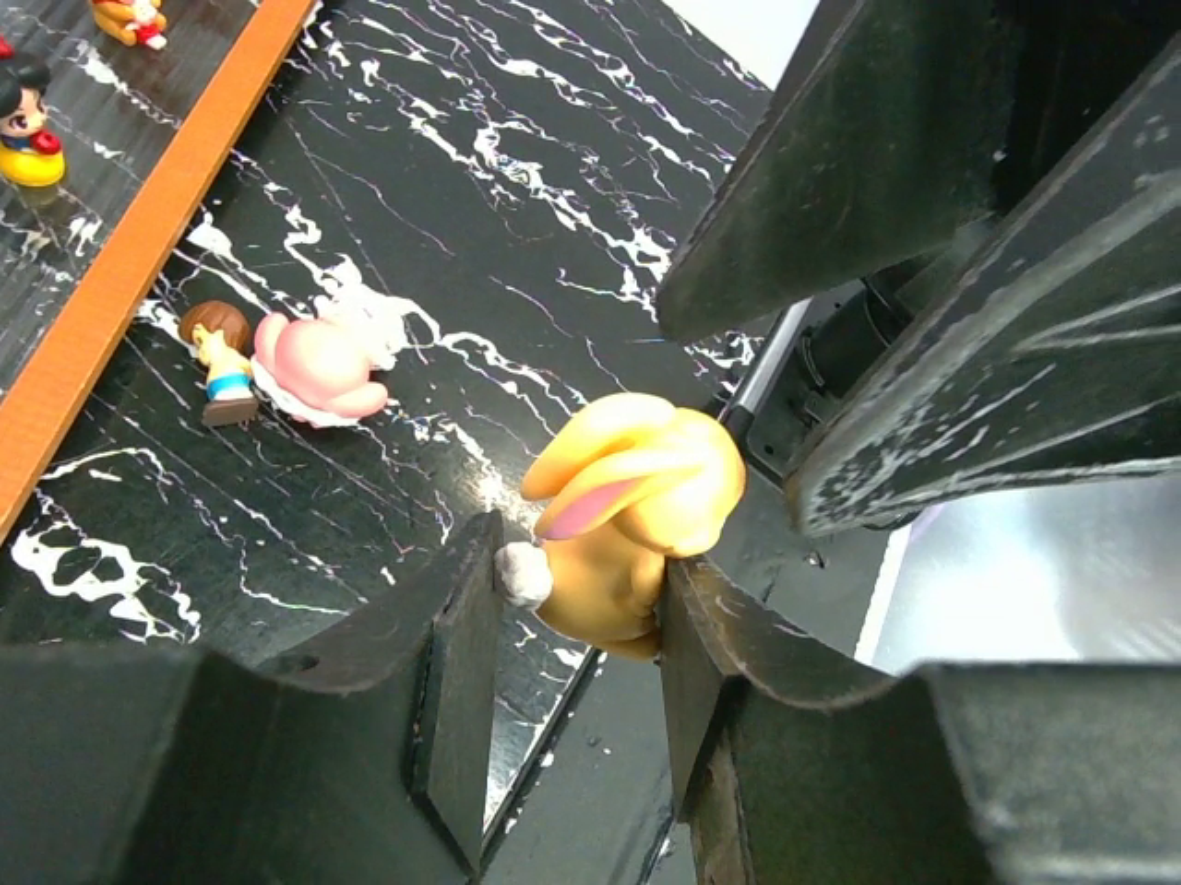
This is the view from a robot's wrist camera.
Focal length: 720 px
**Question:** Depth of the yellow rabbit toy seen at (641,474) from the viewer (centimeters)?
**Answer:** 10.1 centimeters

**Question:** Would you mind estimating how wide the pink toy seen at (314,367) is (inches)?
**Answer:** 1.8 inches

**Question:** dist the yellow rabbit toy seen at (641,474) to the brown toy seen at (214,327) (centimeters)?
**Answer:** 25.7 centimeters

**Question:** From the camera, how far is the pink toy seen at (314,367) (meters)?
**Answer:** 0.291 meters

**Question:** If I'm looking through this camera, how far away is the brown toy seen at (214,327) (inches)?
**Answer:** 11.6 inches

